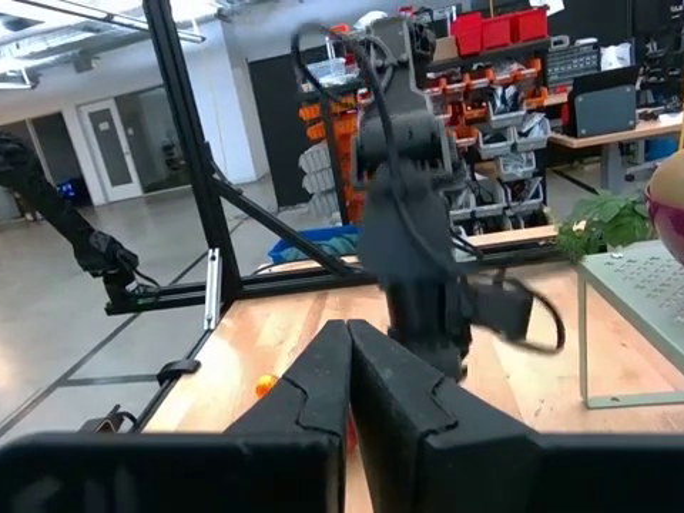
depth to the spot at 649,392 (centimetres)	46
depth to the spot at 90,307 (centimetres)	330
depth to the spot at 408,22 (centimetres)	46
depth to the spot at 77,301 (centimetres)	347
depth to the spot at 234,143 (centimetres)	499
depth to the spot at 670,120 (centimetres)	228
